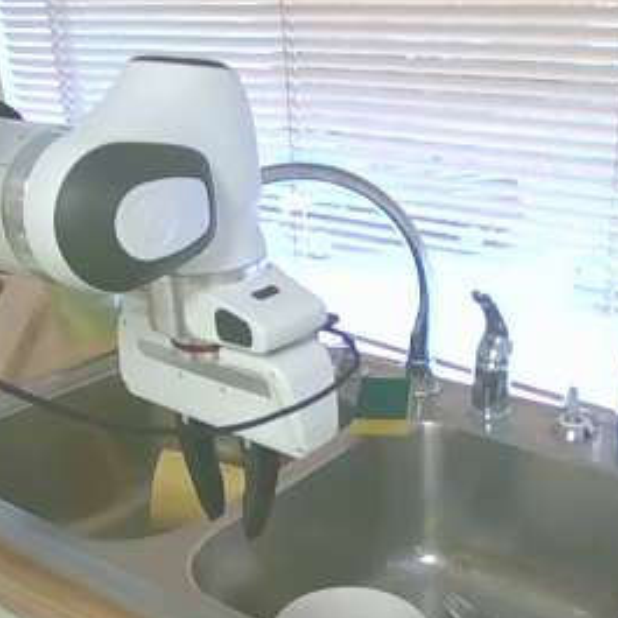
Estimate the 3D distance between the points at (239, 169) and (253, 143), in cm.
2.3
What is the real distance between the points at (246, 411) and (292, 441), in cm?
4.6
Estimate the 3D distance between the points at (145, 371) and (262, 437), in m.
0.127
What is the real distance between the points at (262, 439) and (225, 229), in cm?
14.9
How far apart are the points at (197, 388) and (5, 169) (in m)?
0.208
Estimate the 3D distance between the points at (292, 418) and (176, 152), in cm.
18.3
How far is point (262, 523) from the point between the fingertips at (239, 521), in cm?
3.5
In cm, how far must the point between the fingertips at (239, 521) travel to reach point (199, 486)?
4.2
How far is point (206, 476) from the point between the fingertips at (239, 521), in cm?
4.5
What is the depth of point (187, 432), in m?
0.709
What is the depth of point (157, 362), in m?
0.688
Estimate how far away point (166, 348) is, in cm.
67.8
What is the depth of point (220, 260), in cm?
59.5
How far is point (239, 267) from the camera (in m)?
0.603
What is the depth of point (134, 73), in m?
0.549
